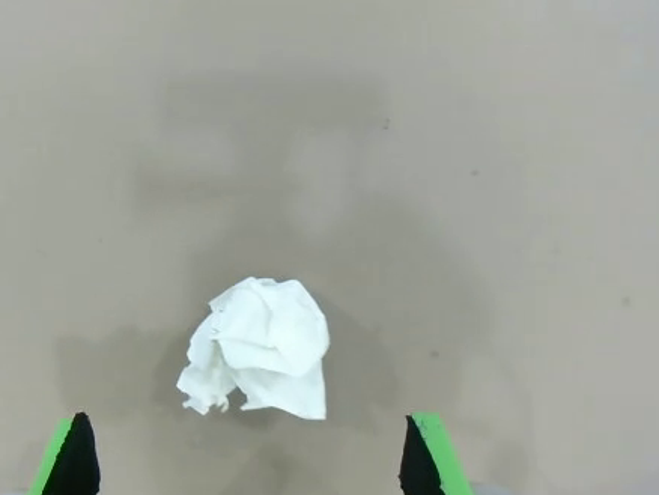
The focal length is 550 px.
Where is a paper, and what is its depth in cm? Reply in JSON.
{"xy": [261, 343], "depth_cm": 16.6}
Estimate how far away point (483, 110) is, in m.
0.186
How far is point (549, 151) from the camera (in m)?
0.187
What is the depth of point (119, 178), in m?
0.194
